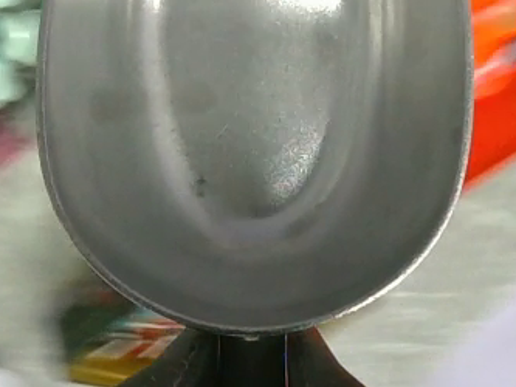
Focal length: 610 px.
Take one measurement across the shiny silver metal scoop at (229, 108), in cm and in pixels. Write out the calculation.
True size ≈ 8.1 cm
Edge pixels: (41, 108), (470, 108)
Apparent size = 470 - 41 = 429 px
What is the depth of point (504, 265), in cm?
64.2
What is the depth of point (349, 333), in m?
0.632
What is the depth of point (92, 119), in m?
0.120
